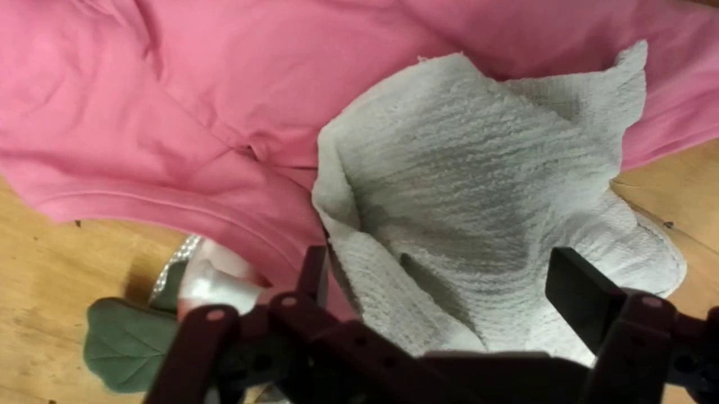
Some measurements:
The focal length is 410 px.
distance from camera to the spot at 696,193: 24.6 cm
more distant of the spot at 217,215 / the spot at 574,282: the spot at 217,215
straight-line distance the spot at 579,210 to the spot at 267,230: 15.4 cm
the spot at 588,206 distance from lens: 21.1 cm
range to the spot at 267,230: 18.1 cm
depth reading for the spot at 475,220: 18.6 cm
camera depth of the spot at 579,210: 20.7 cm
